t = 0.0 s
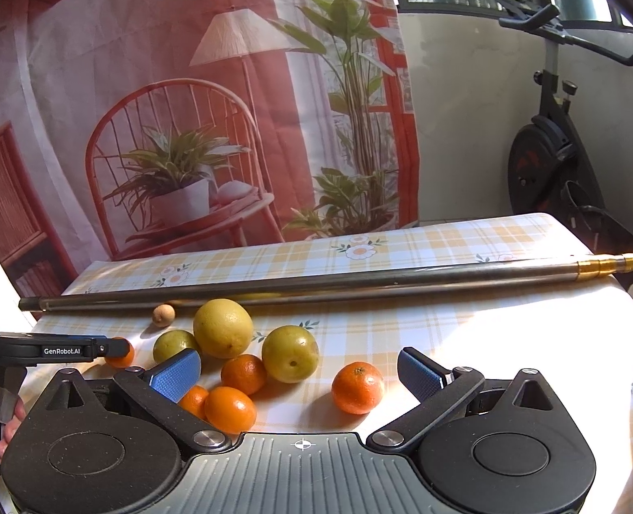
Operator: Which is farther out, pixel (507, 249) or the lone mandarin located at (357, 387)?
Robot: Pixel (507, 249)
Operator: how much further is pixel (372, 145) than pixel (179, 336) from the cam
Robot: ~56.1 centimeters
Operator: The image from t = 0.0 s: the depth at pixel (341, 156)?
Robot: ~78.9 centimeters
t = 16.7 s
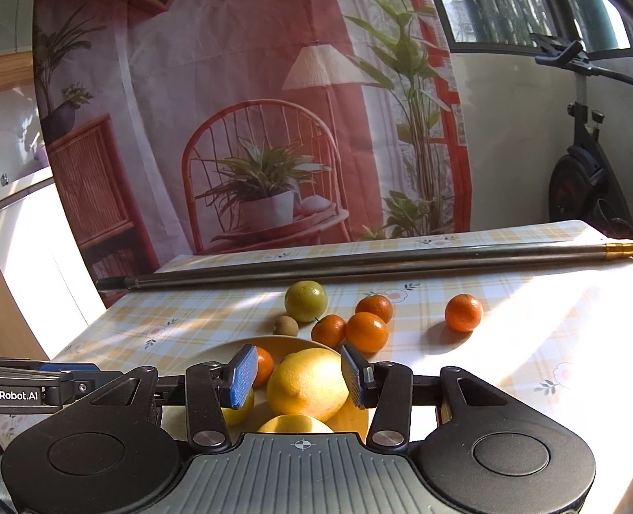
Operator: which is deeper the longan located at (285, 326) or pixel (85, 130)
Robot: Pixel (85, 130)
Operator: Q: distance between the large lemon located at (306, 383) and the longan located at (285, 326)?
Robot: ~11.7 centimeters
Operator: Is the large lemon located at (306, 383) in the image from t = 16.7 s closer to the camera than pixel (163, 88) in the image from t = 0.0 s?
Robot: Yes
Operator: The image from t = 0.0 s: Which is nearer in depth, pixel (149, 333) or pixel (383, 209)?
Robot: Pixel (149, 333)
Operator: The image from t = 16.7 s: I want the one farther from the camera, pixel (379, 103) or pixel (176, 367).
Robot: Pixel (379, 103)
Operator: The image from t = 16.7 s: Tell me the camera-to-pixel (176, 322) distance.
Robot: ~38.7 centimeters
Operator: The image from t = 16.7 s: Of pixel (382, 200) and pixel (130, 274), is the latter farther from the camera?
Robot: No
